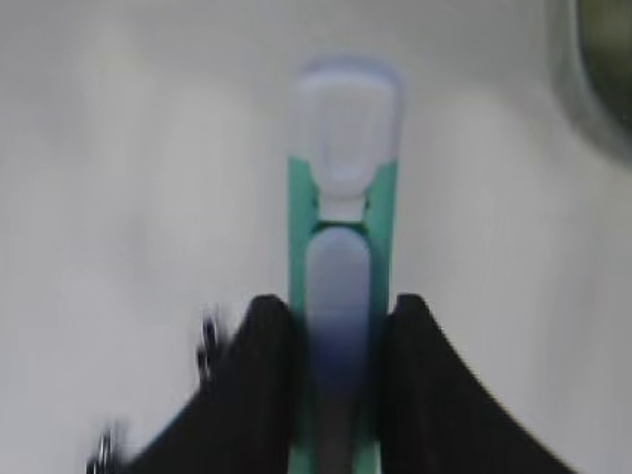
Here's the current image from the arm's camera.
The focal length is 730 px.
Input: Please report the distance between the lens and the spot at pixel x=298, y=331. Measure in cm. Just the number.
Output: 10.5
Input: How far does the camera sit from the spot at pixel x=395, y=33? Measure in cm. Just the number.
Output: 28.0
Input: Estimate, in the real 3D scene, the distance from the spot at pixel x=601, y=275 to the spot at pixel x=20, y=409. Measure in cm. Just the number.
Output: 23.2
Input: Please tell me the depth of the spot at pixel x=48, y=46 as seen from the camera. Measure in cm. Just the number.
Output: 30.2
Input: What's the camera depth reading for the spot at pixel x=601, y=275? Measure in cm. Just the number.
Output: 27.2
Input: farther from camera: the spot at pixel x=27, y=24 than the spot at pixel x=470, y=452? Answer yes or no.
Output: yes
